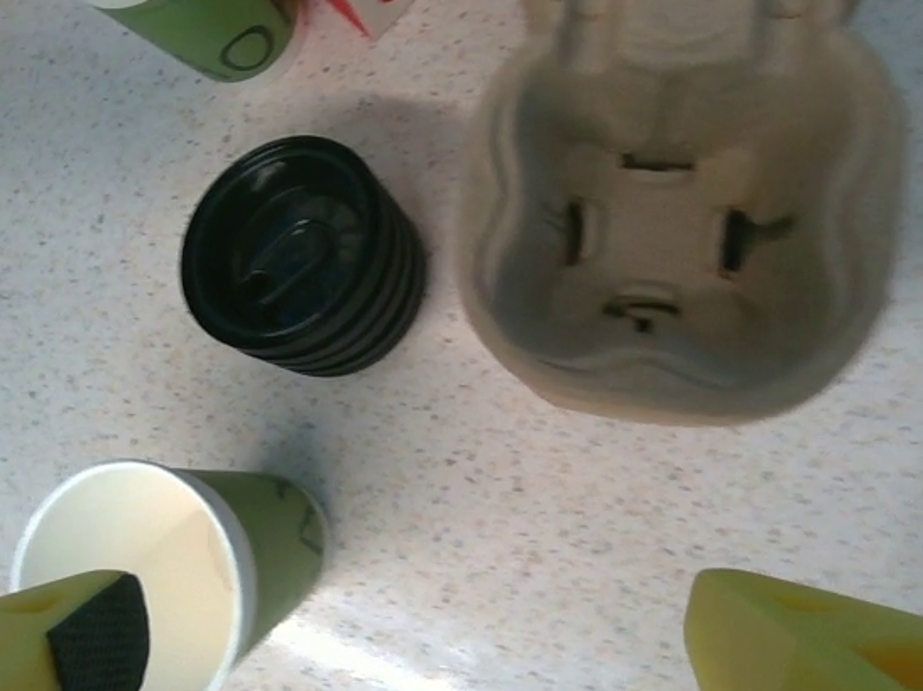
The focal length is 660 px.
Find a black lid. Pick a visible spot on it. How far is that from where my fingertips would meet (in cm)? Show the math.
Where the fingertips would meet: pixel (411, 602), depth ≈ 9.3 cm
Black lid: pixel (303, 261), depth ≈ 27.3 cm
Forward = object depth - fingertip depth = 27.3 - 9.3 = 18.0 cm
Right of the fingertips ≈ -4.2 cm
Down from the fingertips ≈ -7.4 cm
Straight-line distance = √(forward² + right² + down²) = √(18.0² + (-4.2)² + (-7.4)²) = 19.9 cm
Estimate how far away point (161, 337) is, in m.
0.345
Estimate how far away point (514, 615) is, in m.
0.284
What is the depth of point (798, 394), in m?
0.159
